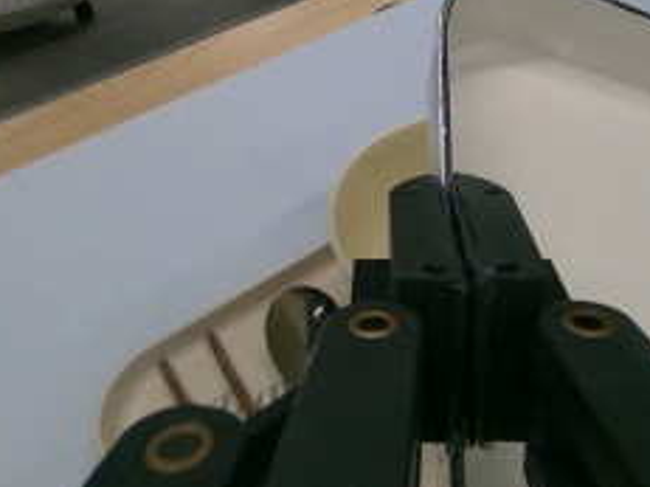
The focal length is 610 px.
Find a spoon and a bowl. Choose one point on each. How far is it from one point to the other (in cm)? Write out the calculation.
Spoon: at (296, 325), depth ≈ 26.4 cm
Bowl: at (370, 190), depth ≈ 27.7 cm
Difference across the image ≈ 6.6 cm
Depth difference = 27.7 − 26.4 = 1.3 cm
Distance = √(difference across the image² + depth difference²) = √(6.6² + 1.3²) = 6.7 cm
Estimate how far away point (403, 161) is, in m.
0.29
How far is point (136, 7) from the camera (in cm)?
176.5
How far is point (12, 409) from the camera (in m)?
0.27
